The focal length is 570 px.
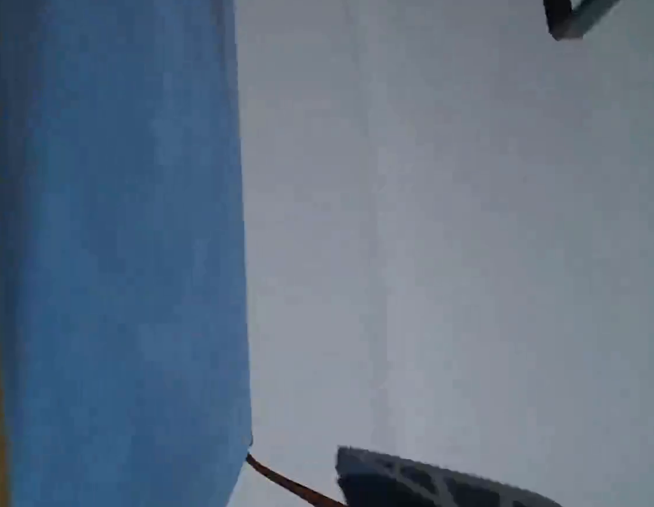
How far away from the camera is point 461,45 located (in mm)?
1258

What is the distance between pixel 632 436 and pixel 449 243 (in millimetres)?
553

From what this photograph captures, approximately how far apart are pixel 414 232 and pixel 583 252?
334 millimetres

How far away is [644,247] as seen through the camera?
121.4cm

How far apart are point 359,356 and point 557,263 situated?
44.6cm

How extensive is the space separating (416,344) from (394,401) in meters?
0.142

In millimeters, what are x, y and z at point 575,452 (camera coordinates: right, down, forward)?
(538, 413, 1262)

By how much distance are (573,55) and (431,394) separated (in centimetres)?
75.6

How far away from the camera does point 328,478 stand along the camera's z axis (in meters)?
1.195

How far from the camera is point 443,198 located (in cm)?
128.9

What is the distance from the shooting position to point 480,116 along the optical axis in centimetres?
126.2

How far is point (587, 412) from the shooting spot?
1.252 meters

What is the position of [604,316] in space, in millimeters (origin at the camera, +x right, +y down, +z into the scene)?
(566, 123, 1236)

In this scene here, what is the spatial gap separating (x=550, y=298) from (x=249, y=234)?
62.9cm

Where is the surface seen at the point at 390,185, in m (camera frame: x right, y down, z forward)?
(0.143, -0.149, 1.309)

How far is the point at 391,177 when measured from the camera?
1306 millimetres

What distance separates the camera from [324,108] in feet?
3.792

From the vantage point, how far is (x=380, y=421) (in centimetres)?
116.7
